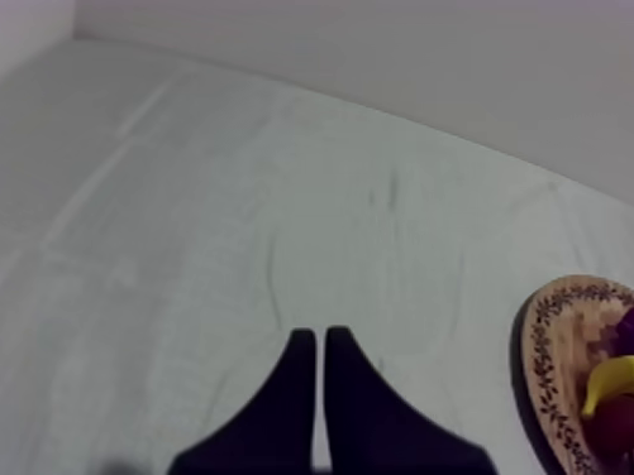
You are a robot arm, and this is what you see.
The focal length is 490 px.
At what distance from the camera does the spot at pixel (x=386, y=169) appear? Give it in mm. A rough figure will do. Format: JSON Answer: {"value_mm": 549}
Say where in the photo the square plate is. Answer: The plate at the right edge is rounded, not square.
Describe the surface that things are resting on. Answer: It is a broad, pale grey-white surface with faint creases or marks.
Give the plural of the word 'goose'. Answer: Geese
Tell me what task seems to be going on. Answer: The gripper isn't visibly holding anything, so the task is unclear, though it may involve picking up or placing food-like items.
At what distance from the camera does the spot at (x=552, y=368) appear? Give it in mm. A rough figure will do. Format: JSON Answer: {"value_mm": 368}
